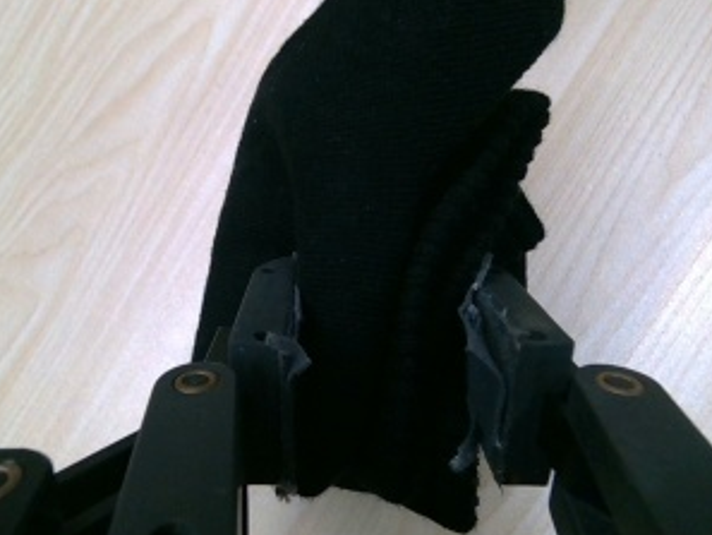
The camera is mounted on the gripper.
**Question:** distance camera the bunched black sock at 387,202
**Answer:** roughly 8.6 cm

**Question:** i need the depth for the surface at 487,428
**Answer:** roughly 8.4 cm

**Question:** Which of the surface at 346,310 or the surface at 164,303 is the shorter distance from the camera?
**Answer:** the surface at 346,310

**Question:** Could you estimate how far the surface at 68,442 is from the camera?
**Answer:** roughly 17.6 cm

**Question:** Compare the depth of the surface at 353,166 and the surface at 274,188; which is closer to the camera?
**Answer:** the surface at 353,166

**Question:** How far back from the lens is the surface at 403,346?
**Answer:** roughly 8.9 cm

